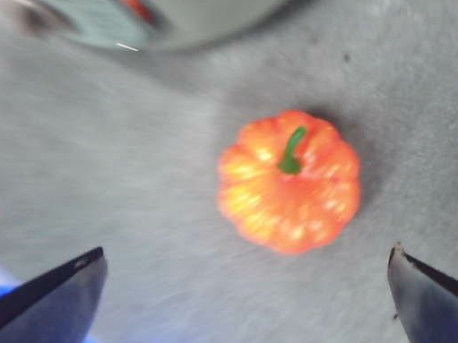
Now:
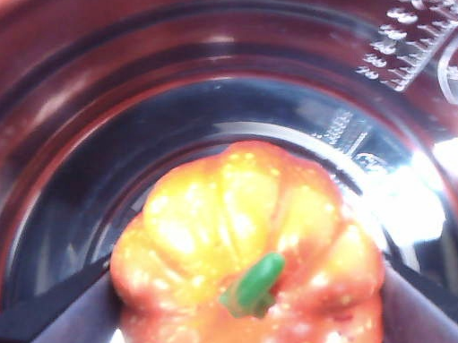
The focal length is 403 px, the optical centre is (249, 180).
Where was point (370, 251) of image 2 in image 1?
moved
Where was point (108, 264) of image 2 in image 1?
on the gripper
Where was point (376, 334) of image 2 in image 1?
moved
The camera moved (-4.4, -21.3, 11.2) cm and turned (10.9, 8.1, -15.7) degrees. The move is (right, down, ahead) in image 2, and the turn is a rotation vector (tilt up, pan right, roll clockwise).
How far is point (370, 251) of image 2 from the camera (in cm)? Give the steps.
Match in image 1: it moved, so can't triangulate
Estimated depth ≈ 10.5 cm
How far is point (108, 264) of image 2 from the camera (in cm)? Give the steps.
Match in image 1: it moves with the camera, so can't triangulate
Estimated depth ≈ 11.8 cm
